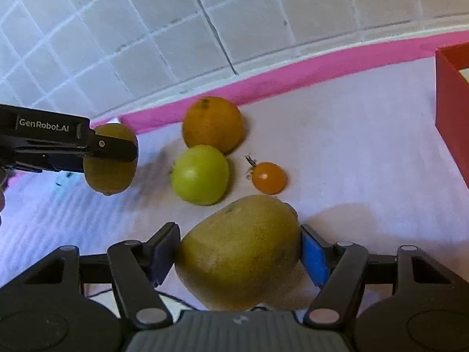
The width of the green apple-like fruit located at (199, 174) is 0.05 metres.
The scene depth at the stem located at (251, 163) is 0.23 metres.
Going straight from the round orange located at (213, 124) to the green apple-like fruit located at (199, 174) covers 0.05 metres.
